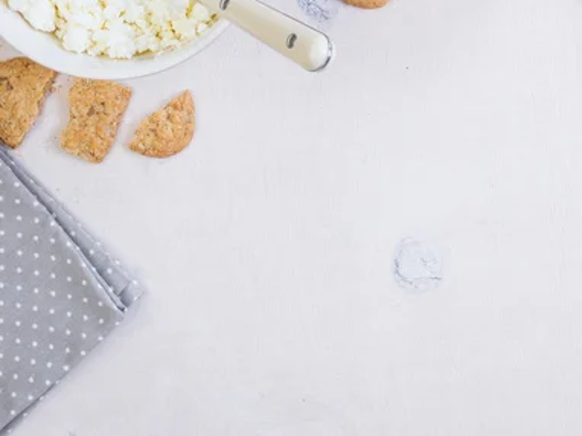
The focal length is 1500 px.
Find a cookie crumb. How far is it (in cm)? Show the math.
Location: (95, 118)
Endpoints: (81, 157), (107, 81)
Size in the image = √((107 − 81)² + (157 − 81)²) = 80 px
Physical size ≈ 3.8 cm
Distance from the camera = focal length × physical size ÷ size in the image = 1500 × 3.8 ÷ 80 = 71.2 cm
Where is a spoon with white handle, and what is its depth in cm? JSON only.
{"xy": [252, 16], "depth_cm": 62.2}
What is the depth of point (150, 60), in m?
0.672
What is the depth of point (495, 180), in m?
0.735
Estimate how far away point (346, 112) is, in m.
0.729
